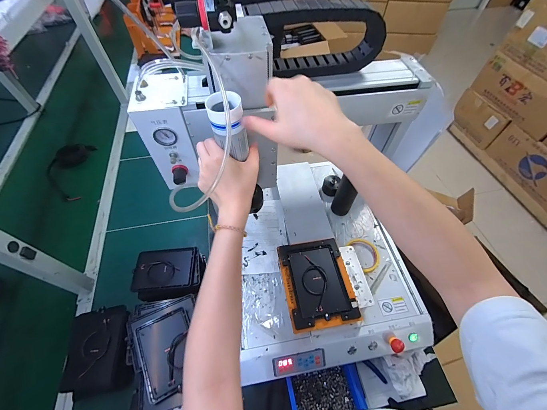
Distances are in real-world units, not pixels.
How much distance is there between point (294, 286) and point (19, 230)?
1.065 m

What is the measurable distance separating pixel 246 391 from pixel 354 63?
2.653ft

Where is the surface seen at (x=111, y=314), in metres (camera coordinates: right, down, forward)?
(-0.431, 0.292, 0.656)

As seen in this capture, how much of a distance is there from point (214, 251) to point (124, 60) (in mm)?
1818

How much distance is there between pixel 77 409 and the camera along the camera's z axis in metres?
0.619

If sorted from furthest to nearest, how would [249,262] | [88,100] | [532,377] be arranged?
[88,100] > [249,262] > [532,377]

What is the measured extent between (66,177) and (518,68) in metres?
3.107

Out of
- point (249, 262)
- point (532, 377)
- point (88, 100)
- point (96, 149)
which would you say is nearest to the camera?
point (532, 377)

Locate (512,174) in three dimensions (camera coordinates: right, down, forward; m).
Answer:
(2.038, -0.260, 2.097)

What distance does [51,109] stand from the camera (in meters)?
1.389

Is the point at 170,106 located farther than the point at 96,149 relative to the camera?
No

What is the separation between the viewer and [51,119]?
135.9cm

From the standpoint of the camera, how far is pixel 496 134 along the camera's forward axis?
2.165 meters

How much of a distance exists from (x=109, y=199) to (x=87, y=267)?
298 mm

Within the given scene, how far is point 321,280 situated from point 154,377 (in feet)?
1.448

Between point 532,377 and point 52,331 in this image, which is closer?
point 532,377

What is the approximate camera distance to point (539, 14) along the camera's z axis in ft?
5.814

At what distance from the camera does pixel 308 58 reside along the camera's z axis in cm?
52.4

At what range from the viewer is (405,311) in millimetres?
598

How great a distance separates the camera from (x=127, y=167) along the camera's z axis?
3.618ft

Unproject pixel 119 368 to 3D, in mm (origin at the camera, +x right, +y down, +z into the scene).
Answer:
(-381, 405, 611)

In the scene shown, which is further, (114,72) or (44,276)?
(114,72)

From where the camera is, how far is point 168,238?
95.8 centimetres
